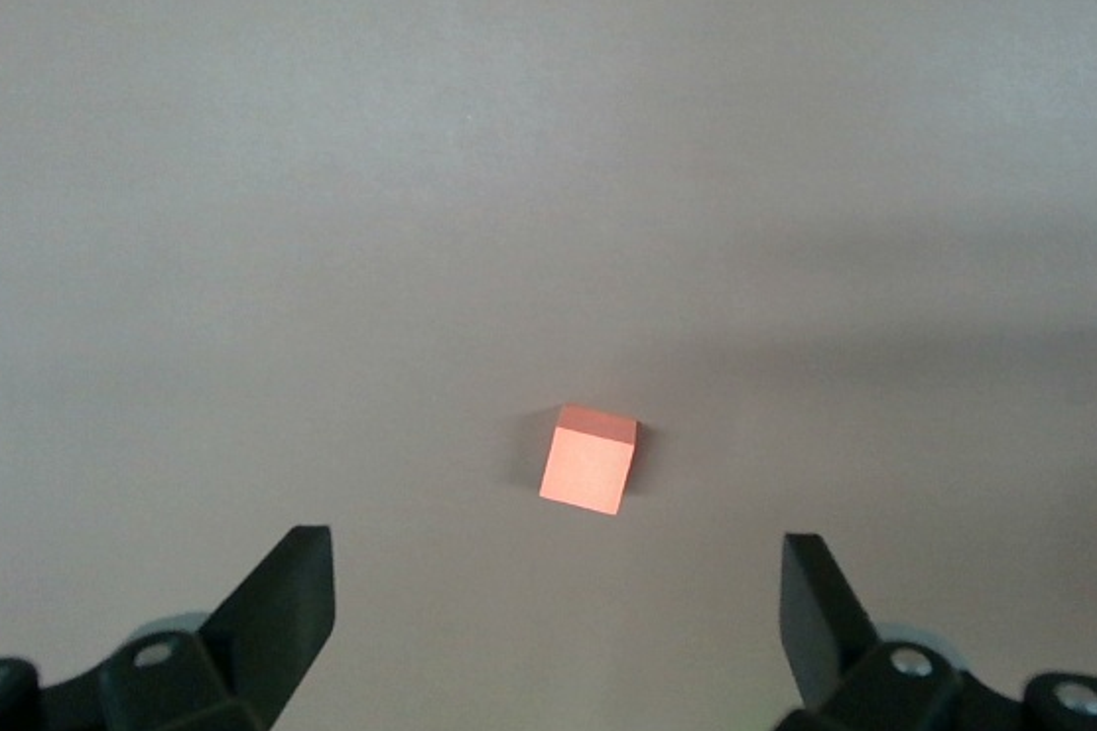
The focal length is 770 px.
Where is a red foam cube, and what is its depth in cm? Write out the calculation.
Pixel: (593, 442)
Edge pixels: (578, 504), (601, 412)
Size in the image = sqrt((601 - 578)^2 + (504 - 412)^2) = 95 px
Physical size ≈ 7.5 cm
Distance from the camera = focal length * physical size / size in the image = 770 * 7.5 / 95 = 60.8 cm
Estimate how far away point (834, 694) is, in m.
0.099
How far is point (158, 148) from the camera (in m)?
0.627
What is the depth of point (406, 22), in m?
0.599
